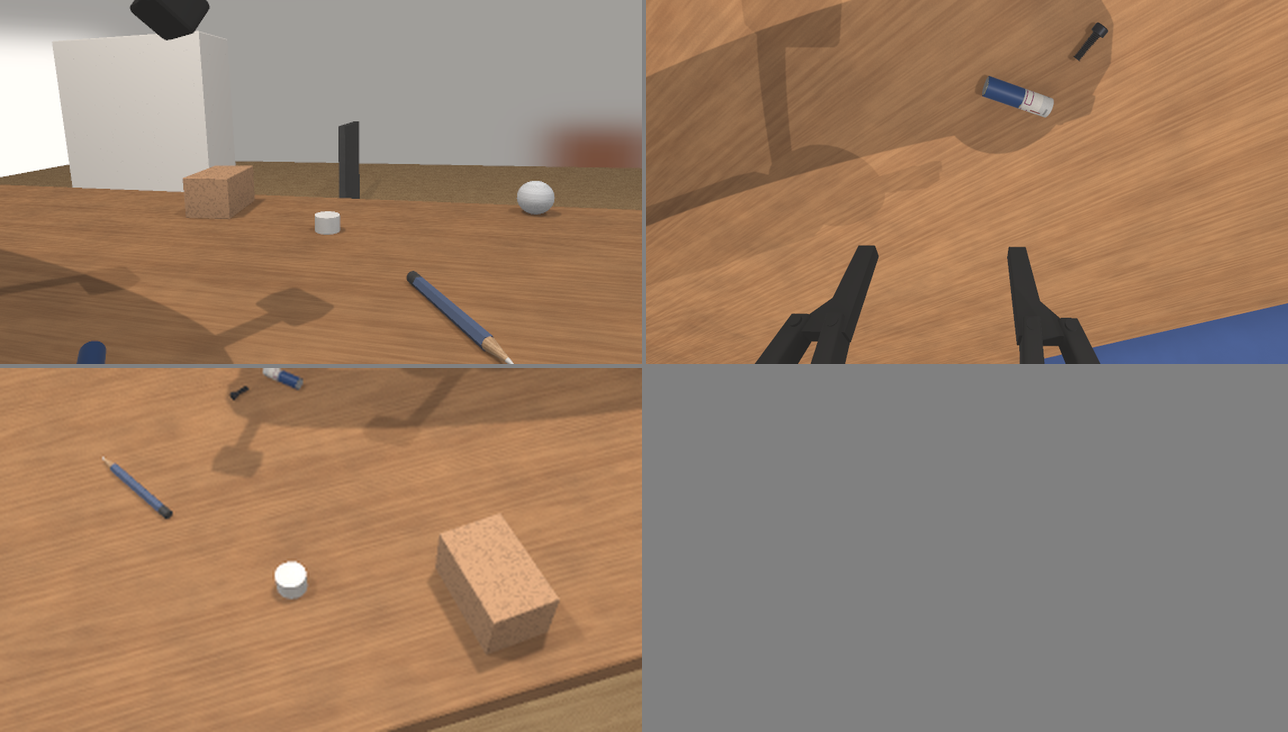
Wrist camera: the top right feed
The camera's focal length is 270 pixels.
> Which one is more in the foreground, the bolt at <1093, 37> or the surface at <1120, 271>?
The closer one is the bolt at <1093, 37>.
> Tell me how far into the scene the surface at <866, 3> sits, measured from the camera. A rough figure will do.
17 centimetres or so.
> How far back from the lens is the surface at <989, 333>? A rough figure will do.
Close to 44 centimetres.
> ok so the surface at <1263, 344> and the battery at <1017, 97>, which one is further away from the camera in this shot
It would be the surface at <1263, 344>.
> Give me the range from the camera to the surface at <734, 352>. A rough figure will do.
About 48 centimetres.
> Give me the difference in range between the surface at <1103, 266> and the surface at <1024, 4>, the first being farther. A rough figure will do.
Looks like 16 centimetres.
